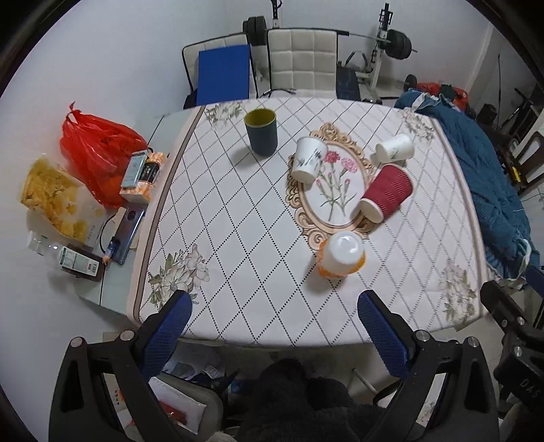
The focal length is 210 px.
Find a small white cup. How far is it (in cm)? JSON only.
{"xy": [310, 152], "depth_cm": 39.7}
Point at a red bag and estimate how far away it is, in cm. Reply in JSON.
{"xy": [104, 138], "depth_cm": 37.3}
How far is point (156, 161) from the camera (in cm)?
45.2
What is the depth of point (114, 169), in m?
0.412
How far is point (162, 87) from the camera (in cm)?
73.8
